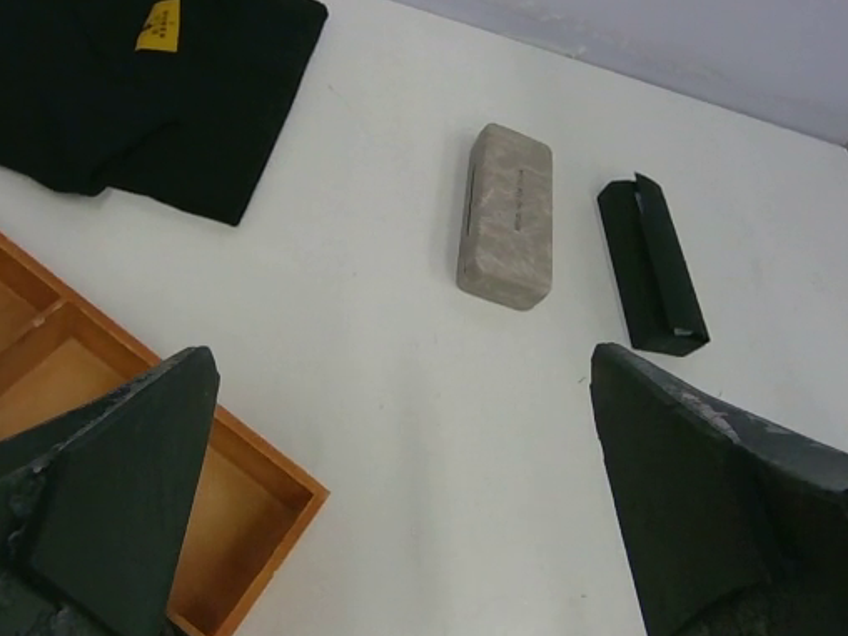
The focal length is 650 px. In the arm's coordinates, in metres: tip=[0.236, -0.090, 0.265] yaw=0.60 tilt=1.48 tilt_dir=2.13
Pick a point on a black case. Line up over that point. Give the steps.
Black case: pixel (661, 311)
Spot straight below the gripper: (224, 560)
Error right in the picture ≈ 0.308 m
Error up in the picture ≈ 0.197 m
Picture right, in the arm's axes = (cos(yaw), sin(yaw)) = (cos(0.60), sin(0.60)) = (0.825, 0.565)
Picture up, in the arm's axes = (-sin(yaw), cos(yaw)) = (-0.565, 0.825)
Move = error right * picture right + error up * picture up = 0.308 * (0.825, 0.565) + 0.197 * (-0.565, 0.825) = (0.143, 0.337) m
New position = tip + move = (0.236, -0.090) + (0.143, 0.337) = (0.379, 0.247) m
Length of the move = sqrt(0.143^2 + 0.337^2) = 0.366 m
Lined up before the move (within 0.02 m)? 0.366 >= 0.02, so no
